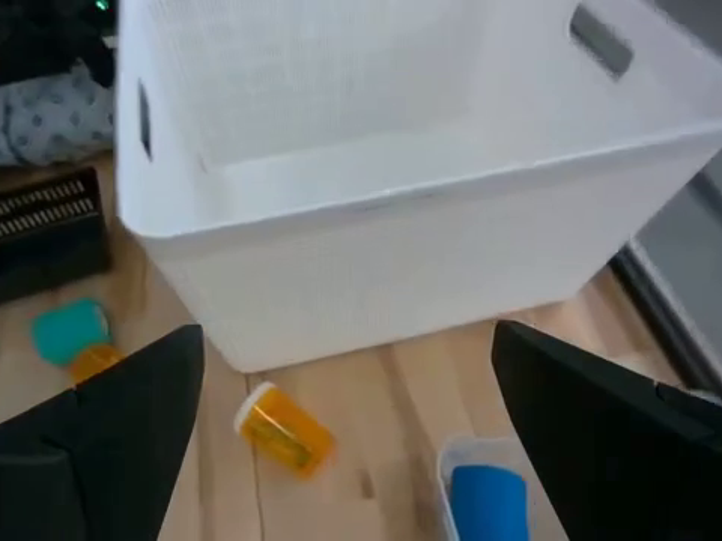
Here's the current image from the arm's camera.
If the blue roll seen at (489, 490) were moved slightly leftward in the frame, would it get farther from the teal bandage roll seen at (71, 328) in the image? No.
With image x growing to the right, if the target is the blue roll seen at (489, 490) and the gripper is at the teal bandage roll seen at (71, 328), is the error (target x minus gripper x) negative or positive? Positive.
